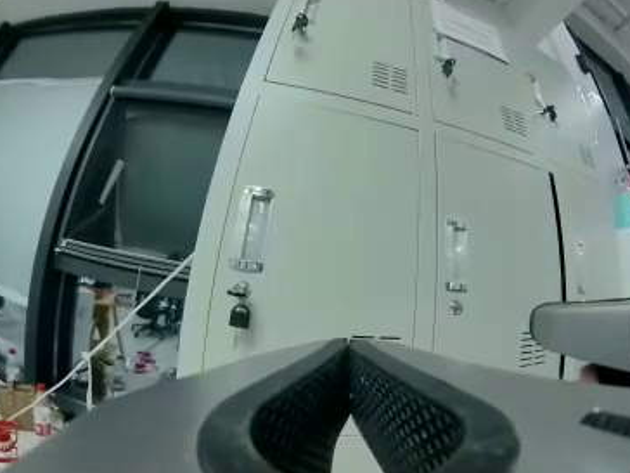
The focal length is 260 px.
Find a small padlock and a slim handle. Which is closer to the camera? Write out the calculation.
Small padlock: pixel (239, 316), depth ~ 29.1 cm
Slim handle: pixel (255, 205), depth ~ 34.2 cm
Compare the depths: 29.1 < 34.2
Answer: small padlock
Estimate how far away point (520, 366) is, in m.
0.37
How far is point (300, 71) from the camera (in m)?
0.41
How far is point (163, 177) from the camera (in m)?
1.08
